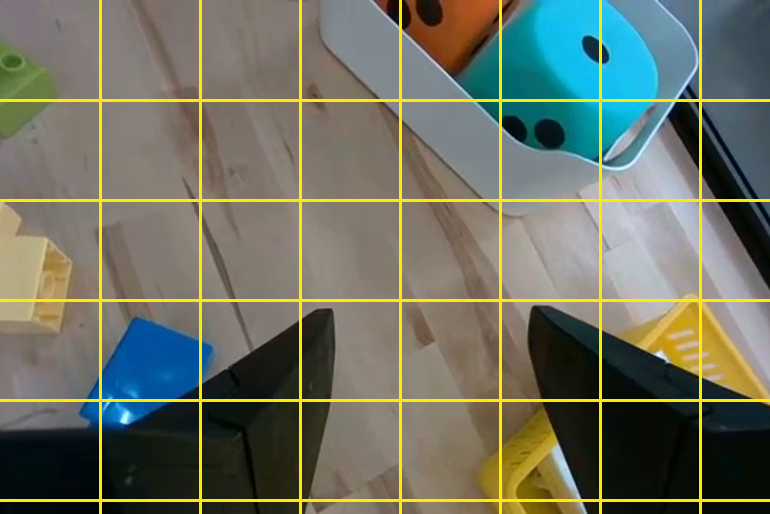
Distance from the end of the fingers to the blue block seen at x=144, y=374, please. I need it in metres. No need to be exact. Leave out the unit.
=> 0.12
